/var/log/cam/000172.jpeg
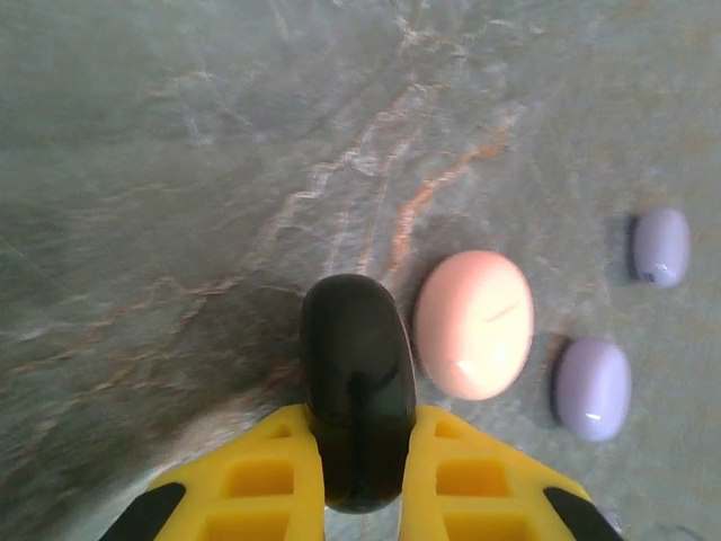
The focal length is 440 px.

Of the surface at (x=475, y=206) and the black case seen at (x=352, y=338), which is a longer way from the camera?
The farther one is the surface at (x=475, y=206).
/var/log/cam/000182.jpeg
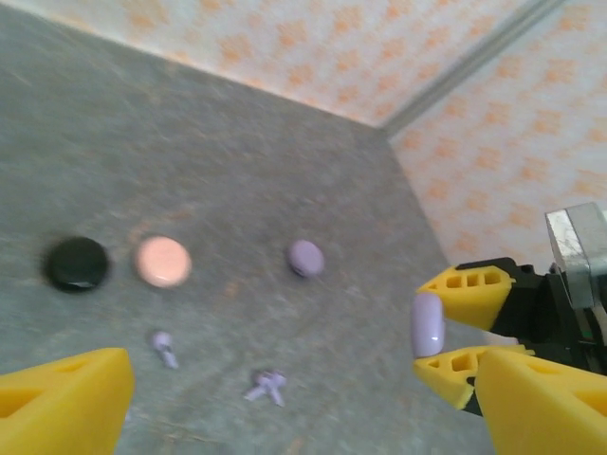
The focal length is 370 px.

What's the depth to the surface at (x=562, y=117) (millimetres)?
The surface at (x=562, y=117) sits about 697mm away.
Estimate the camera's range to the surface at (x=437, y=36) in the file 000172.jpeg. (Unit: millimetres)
Depth: 150mm.
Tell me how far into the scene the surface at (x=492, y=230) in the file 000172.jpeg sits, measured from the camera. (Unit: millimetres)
173mm or so.
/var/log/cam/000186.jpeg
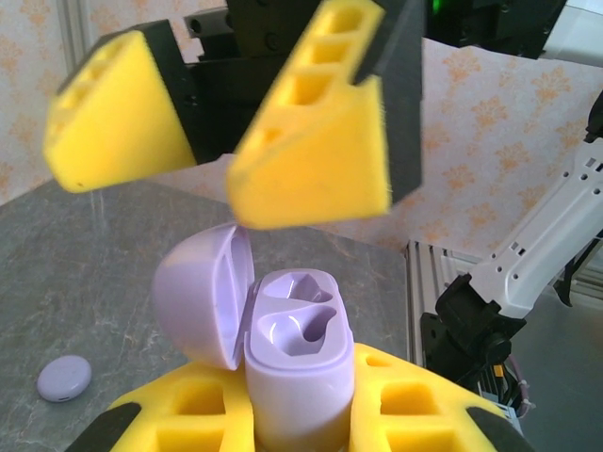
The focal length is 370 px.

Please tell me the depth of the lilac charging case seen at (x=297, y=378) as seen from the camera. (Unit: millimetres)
Maybe 58mm.
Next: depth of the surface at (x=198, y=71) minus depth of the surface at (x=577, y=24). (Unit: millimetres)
Something like -54mm.
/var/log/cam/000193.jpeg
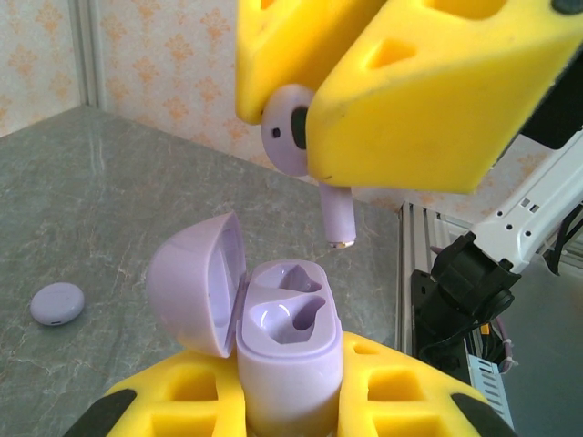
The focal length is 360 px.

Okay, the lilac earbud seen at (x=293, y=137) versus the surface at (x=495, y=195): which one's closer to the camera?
That's the lilac earbud seen at (x=293, y=137).
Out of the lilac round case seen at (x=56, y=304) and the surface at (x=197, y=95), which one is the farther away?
The more distant is the surface at (x=197, y=95).
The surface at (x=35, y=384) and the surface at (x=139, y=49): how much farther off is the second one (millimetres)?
That's about 391mm.
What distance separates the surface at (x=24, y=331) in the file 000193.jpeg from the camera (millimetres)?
The depth is 362mm.
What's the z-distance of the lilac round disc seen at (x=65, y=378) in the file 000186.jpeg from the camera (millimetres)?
About 385mm.
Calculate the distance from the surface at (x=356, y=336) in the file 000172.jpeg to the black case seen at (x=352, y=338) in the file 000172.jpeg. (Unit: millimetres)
roughly 1mm
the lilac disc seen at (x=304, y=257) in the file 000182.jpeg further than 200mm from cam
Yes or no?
Yes.
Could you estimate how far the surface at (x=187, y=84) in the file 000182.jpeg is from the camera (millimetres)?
521mm, roughly.
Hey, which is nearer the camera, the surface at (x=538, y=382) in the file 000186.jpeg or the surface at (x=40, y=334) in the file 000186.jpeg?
The surface at (x=40, y=334) in the file 000186.jpeg, I think.
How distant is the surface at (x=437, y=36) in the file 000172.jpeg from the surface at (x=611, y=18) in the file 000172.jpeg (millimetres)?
Around 159mm.
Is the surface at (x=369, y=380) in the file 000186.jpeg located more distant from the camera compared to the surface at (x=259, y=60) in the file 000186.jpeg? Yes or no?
No.
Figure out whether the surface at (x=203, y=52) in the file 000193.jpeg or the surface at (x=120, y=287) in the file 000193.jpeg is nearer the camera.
Closer: the surface at (x=120, y=287) in the file 000193.jpeg
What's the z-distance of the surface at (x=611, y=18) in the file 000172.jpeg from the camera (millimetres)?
The surface at (x=611, y=18) in the file 000172.jpeg sits about 243mm away.
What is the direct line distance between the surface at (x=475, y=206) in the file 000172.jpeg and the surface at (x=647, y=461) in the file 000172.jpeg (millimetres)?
It's about 251mm.
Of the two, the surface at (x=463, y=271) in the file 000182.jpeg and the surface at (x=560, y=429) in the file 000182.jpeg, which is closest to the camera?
It looks like the surface at (x=560, y=429) in the file 000182.jpeg is nearer.
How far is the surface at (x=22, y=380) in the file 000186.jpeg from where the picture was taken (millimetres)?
The depth is 393mm.
